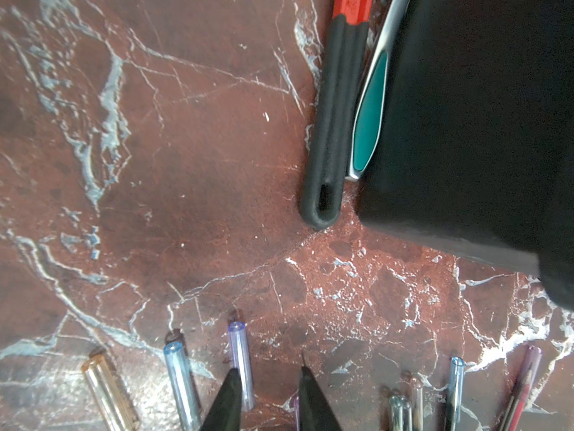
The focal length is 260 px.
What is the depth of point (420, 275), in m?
0.19
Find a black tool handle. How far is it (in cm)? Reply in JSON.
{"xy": [329, 150], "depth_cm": 14.5}
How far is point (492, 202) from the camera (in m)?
0.09
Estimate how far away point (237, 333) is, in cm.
14.4
